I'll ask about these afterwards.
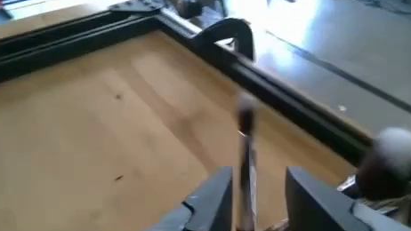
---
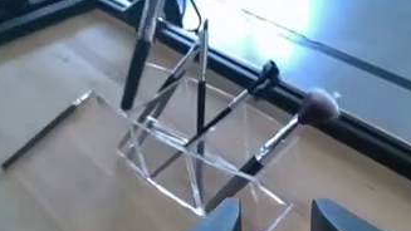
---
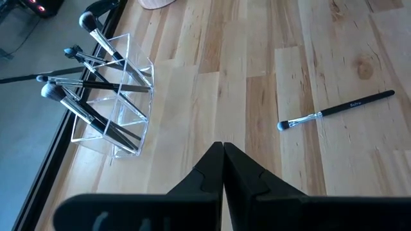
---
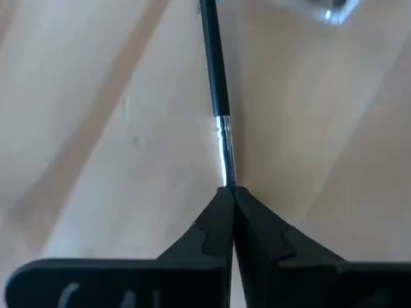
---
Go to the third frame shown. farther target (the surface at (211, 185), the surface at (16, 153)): The surface at (16, 153).
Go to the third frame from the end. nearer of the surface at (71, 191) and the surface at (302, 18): The surface at (71, 191).
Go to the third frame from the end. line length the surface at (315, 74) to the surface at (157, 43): 1493 mm.
